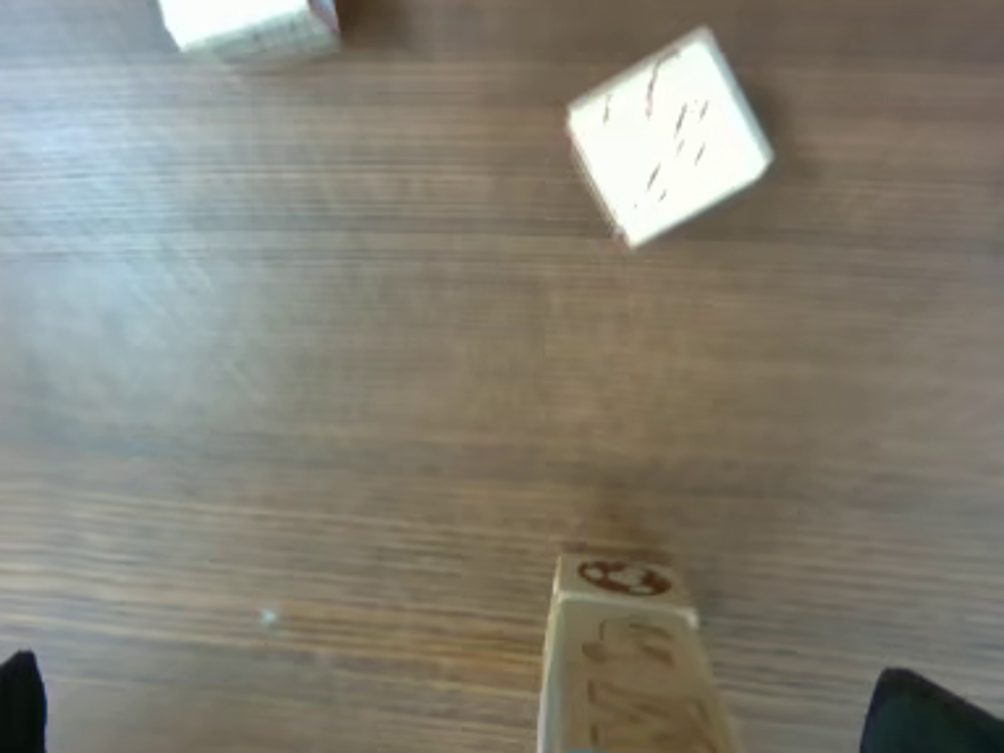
A grasp on the cube at 667,137 requires a jaw opening of about 3cm.
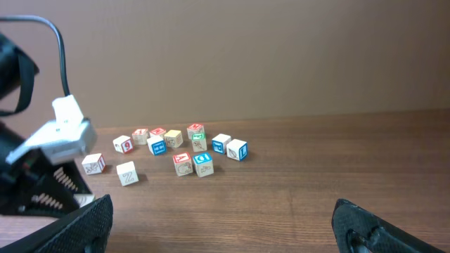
A grasp on the red-faced cube at 122,143 requires a jaw opening of about 4cm.
